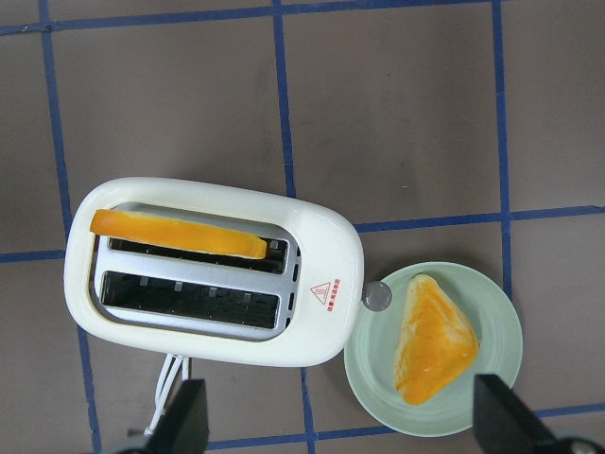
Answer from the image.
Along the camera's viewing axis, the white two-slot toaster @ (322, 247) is 33 cm out.
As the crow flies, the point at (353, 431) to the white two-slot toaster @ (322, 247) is 30 cm.
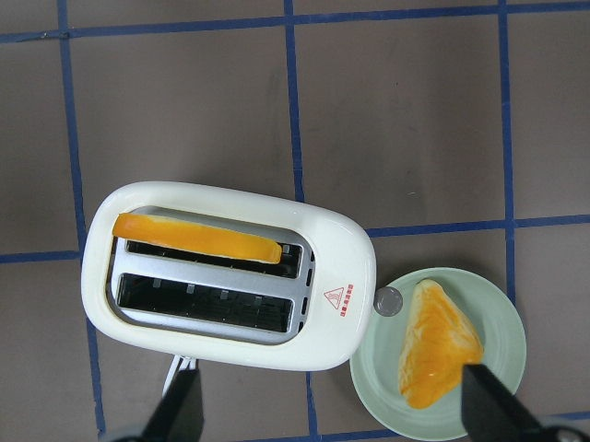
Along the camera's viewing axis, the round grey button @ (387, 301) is 35 cm out.
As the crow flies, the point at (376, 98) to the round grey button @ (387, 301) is 24 cm.
